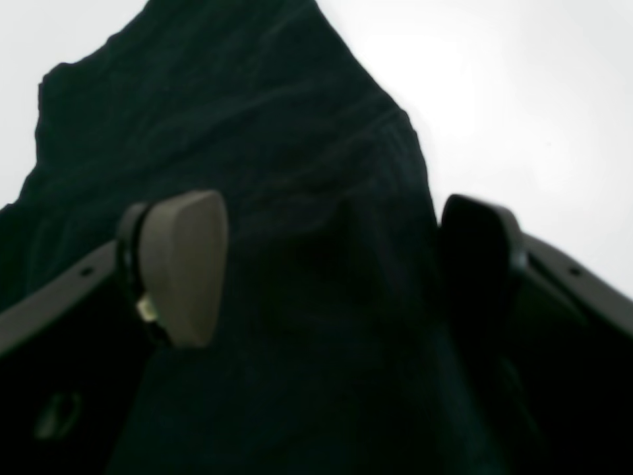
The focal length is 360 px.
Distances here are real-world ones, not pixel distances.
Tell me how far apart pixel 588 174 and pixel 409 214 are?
68mm

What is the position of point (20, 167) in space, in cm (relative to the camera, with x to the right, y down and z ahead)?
(-22.4, -5.3, 28.0)

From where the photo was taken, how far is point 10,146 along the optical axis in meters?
0.293

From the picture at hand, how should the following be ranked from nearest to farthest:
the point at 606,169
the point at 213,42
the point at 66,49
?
1. the point at 606,169
2. the point at 213,42
3. the point at 66,49

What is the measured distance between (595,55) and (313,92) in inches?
4.16

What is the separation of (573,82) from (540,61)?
0.60 inches

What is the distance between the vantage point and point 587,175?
0.122m

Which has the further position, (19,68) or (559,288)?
(19,68)

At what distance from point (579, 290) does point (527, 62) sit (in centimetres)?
11.9

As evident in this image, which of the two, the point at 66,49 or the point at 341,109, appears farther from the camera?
the point at 66,49

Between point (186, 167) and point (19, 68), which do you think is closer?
point (186, 167)

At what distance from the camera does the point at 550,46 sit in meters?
0.136

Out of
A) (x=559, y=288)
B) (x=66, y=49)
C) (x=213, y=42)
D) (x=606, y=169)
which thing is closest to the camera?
(x=559, y=288)

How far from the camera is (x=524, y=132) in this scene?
13.4cm

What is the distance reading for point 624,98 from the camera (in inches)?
4.80

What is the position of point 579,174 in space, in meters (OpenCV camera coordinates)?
(0.093, -0.022, 0.123)

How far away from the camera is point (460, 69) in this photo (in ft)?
0.493

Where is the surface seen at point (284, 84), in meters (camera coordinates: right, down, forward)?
(-0.013, -0.062, 0.147)

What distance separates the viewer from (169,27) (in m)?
0.183

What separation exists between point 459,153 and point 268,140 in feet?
0.250

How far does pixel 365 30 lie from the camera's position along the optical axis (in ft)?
0.571

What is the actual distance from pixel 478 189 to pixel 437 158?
0.064 feet

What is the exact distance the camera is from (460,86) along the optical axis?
149 millimetres
